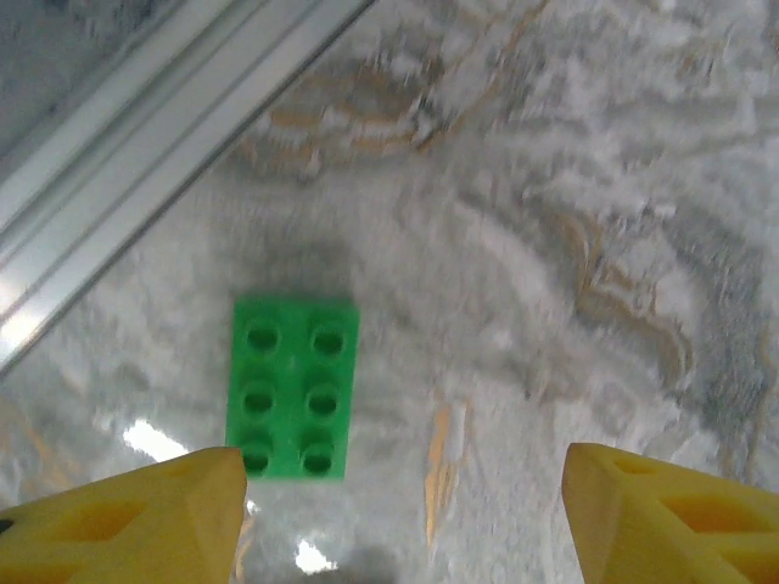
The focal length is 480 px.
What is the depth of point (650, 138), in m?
0.152
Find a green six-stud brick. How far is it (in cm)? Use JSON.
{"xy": [293, 389], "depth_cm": 12.4}
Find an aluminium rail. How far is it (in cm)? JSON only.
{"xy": [123, 159], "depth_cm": 13.3}
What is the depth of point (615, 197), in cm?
15.3
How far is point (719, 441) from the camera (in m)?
0.174
